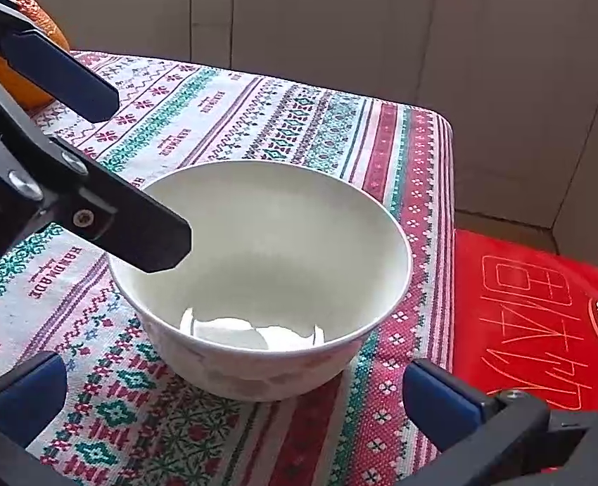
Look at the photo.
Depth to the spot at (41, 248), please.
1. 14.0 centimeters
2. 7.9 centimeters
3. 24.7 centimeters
3
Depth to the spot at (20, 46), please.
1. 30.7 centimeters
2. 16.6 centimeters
2
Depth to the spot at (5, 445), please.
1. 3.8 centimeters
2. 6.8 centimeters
2
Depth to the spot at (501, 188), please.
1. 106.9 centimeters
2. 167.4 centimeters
1
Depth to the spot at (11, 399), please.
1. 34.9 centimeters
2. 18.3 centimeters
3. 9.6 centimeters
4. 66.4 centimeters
3
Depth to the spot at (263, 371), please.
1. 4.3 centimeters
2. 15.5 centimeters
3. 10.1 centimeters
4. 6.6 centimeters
2
